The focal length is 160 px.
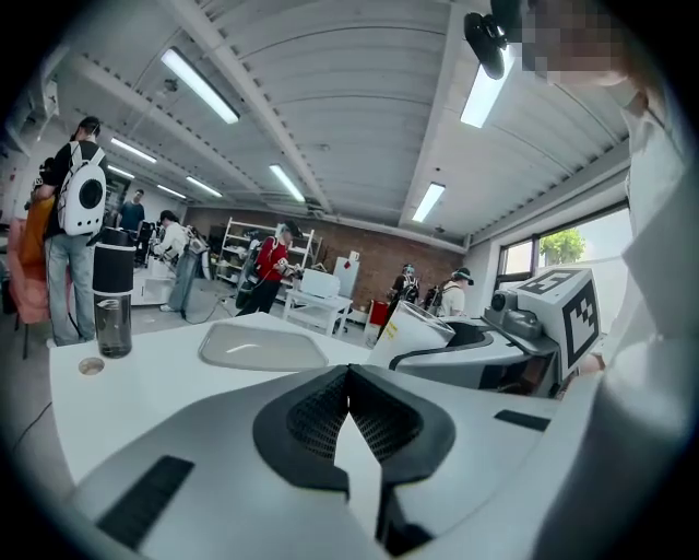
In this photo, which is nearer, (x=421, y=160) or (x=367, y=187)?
(x=421, y=160)

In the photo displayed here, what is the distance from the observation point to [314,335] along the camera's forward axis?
72.3 cm

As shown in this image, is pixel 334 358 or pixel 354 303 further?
pixel 354 303

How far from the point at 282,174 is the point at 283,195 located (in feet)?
5.700

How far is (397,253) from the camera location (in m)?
4.214

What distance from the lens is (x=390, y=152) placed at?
77.93 inches

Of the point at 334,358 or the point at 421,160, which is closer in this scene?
the point at 334,358

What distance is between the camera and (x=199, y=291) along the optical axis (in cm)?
294.4

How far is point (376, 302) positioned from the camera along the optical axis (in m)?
3.717

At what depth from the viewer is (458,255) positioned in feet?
12.977

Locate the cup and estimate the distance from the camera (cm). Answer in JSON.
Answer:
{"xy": [421, 330], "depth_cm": 11.9}

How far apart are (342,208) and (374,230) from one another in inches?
42.26

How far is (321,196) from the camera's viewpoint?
3.616 meters

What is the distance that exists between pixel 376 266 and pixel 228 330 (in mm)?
4012

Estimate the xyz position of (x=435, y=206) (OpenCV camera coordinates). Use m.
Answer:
(1.732, -1.508, 2.928)

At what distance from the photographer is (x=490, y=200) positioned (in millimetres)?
2103

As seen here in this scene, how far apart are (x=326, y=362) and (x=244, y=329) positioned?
0.322m

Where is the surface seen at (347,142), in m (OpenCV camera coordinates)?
(-0.010, -2.004, 1.980)

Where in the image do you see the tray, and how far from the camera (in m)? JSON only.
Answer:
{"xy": [262, 347], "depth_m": 0.467}
